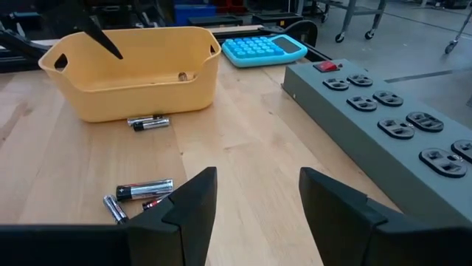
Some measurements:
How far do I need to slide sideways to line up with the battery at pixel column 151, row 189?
left: 3.4 inches

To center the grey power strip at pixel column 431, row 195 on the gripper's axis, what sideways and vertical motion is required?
right: 5.4 inches / down: 2.0 inches

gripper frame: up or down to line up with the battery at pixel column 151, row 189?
down

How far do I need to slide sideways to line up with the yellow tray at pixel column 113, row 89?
left: 5.9 inches

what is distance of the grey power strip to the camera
7.1 inches

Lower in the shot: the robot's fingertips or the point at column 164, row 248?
the point at column 164, row 248

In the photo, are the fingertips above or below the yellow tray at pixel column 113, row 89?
below

